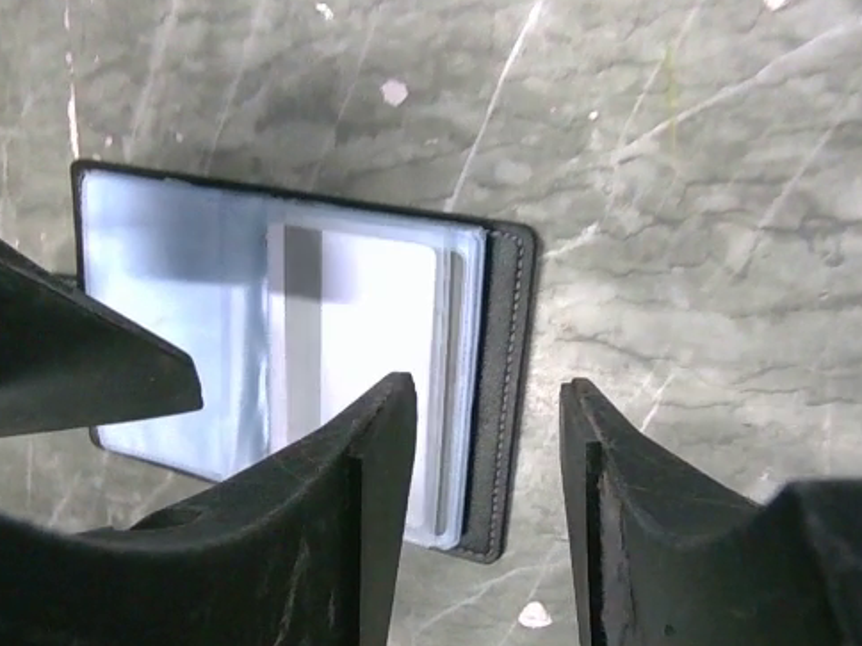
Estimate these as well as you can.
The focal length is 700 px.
I'm aiming for the open black bi-fold card holder at (289, 347): left or right from here?
left
